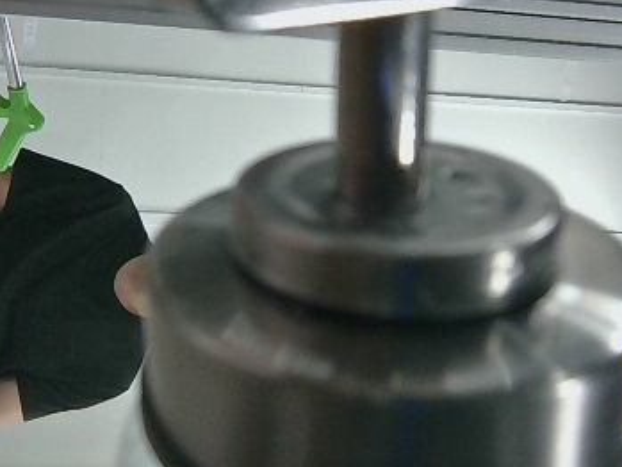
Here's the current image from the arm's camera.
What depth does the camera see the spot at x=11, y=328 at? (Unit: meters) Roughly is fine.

about 1.58 meters

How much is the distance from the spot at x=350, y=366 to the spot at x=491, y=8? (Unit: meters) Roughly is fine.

about 0.50 meters

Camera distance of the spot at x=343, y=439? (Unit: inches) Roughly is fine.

about 6 inches

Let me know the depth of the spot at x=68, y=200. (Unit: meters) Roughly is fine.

about 1.59 meters

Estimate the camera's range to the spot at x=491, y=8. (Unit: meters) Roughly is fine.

about 0.61 meters

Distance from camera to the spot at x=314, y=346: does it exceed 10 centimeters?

yes

